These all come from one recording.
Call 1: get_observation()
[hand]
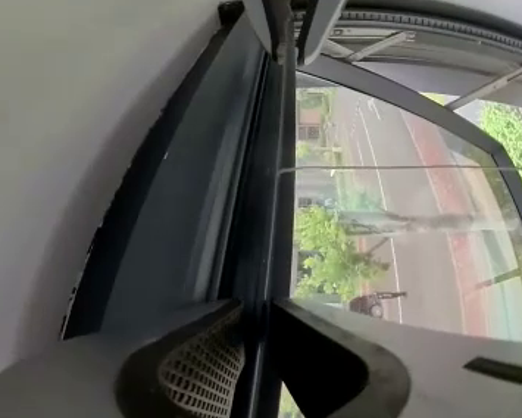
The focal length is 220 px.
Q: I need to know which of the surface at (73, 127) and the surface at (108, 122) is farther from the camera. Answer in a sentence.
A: Comparing how far the surface at (73, 127) and the surface at (108, 122) are from the camera, the farther is the surface at (108, 122).
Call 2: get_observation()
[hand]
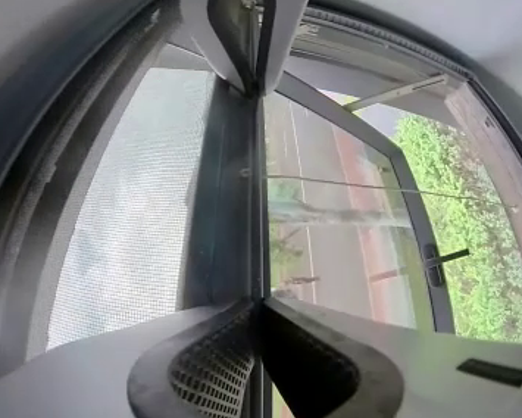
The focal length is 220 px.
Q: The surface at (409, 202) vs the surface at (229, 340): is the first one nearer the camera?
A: no
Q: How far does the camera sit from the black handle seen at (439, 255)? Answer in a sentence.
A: The camera sees the black handle seen at (439, 255) at a depth of 52.7 centimeters.
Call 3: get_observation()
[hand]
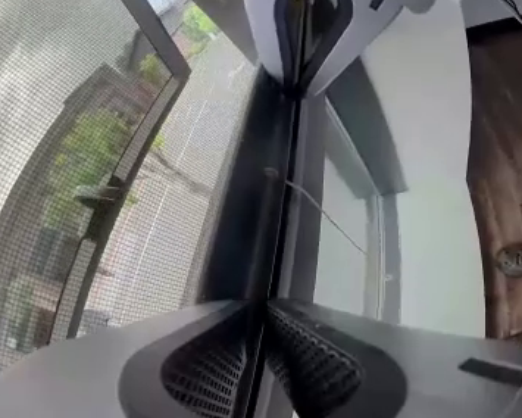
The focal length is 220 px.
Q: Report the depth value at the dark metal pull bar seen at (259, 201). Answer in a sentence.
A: In camera coordinates, the dark metal pull bar seen at (259, 201) has a depth of 12.8 centimeters.
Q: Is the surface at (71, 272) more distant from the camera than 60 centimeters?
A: no
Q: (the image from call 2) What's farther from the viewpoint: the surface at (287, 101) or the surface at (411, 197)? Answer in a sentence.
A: Seen from the camera, of the surface at (287, 101) and the surface at (411, 197) the further one is the surface at (411, 197).
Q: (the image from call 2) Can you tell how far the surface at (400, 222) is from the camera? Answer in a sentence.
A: Along the camera's viewing axis, the surface at (400, 222) is 54.7 centimeters out.
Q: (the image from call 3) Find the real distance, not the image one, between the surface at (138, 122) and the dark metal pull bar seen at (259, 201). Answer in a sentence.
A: The vector from the surface at (138, 122) to the dark metal pull bar seen at (259, 201) has a length of 38.4 centimeters.
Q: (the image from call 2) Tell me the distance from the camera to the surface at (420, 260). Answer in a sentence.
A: The surface at (420, 260) appears at a camera distance of 53.6 centimeters.
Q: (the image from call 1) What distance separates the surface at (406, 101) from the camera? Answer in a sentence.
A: Along the camera's viewing axis, the surface at (406, 101) is 44.7 centimeters out.
